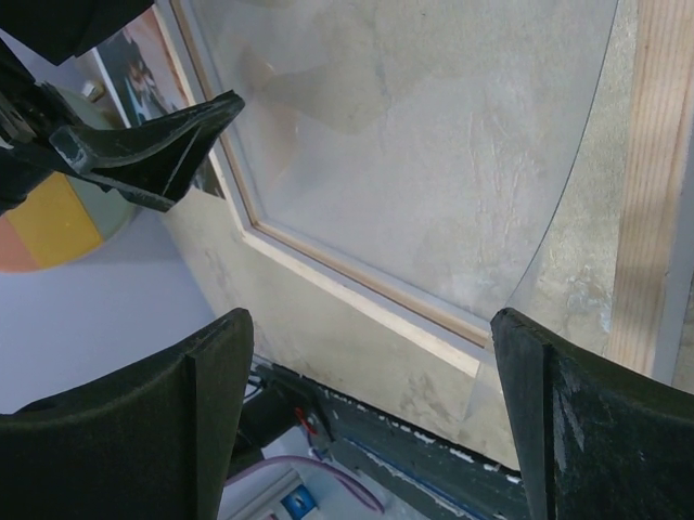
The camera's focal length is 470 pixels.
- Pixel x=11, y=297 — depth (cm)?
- 72.6 cm.
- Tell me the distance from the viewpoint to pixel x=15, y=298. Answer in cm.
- 72.7 cm.
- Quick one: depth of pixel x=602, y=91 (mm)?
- 133 mm.
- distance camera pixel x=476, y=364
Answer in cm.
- 24.5 cm.
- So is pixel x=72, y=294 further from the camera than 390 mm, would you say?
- Yes.
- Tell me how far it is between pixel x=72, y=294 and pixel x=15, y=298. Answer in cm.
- 7.1 cm.
